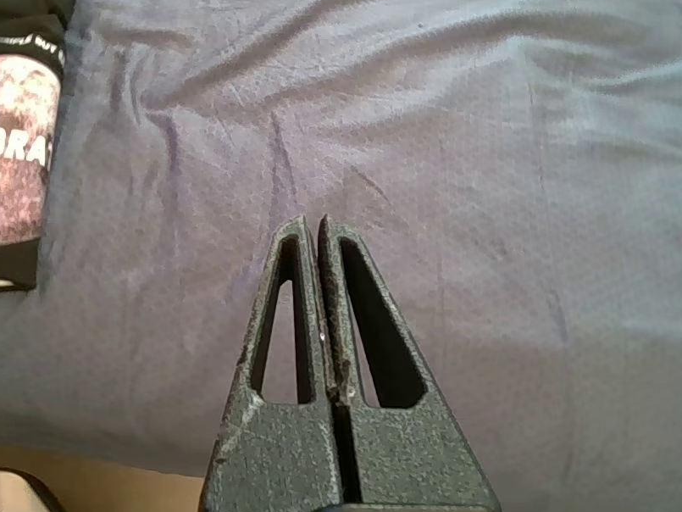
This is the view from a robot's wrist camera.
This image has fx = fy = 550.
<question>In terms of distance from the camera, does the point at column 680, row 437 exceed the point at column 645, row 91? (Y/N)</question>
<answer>N.</answer>
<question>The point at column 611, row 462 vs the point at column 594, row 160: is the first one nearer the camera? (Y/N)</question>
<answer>Y.</answer>
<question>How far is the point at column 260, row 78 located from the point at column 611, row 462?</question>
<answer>35.6 cm.</answer>
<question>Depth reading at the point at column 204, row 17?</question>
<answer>44.0 cm.</answer>
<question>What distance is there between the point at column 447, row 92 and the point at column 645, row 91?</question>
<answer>18.4 cm.</answer>
